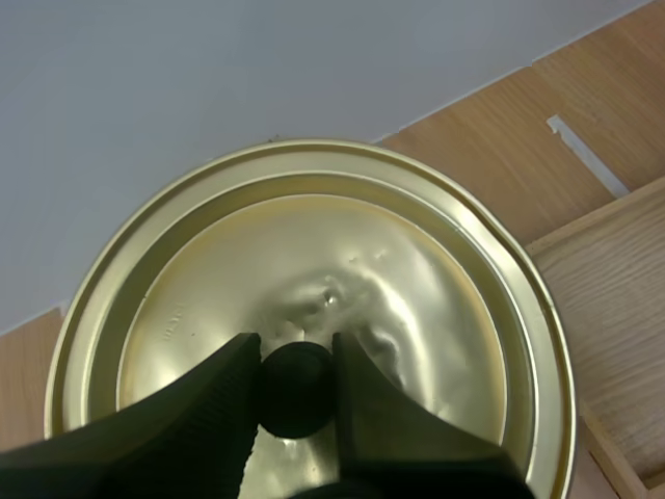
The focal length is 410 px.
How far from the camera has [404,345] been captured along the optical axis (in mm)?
141

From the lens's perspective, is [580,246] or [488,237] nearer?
[488,237]

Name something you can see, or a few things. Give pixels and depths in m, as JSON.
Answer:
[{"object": "lid", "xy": [313, 301], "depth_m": 0.146}]

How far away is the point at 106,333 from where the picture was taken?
0.140 metres

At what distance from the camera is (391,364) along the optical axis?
0.460 ft

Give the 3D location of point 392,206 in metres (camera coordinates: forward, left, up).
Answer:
(0.147, -0.019, 0.015)

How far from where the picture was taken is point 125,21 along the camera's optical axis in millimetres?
471

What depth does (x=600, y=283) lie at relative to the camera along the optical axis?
281 millimetres

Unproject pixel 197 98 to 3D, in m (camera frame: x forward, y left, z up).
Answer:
(0.400, 0.141, 0.150)

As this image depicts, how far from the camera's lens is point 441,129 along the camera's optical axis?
356mm

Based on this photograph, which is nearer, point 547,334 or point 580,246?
point 547,334

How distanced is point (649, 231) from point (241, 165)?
0.294 metres

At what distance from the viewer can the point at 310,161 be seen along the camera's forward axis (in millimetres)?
146

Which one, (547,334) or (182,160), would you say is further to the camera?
(182,160)

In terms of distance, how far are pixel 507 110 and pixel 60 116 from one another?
1.483 ft

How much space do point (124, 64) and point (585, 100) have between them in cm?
46.7

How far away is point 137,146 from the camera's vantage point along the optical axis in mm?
391

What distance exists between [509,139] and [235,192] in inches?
10.88
